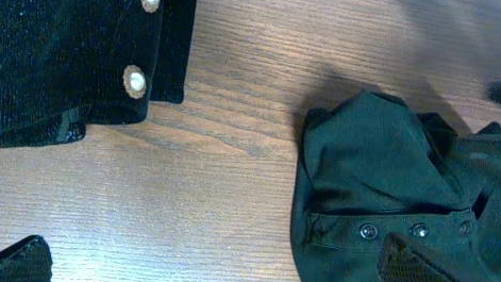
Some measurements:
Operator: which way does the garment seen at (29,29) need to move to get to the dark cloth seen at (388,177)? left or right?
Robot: right
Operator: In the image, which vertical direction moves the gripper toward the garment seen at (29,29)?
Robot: up
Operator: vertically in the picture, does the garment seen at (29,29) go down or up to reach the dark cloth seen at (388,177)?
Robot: down
